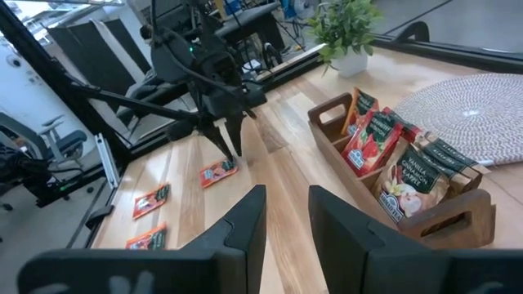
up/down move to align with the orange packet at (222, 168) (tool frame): down 15.3 centimetres
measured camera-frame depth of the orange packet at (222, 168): 49.6 centimetres
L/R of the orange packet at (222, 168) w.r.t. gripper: left
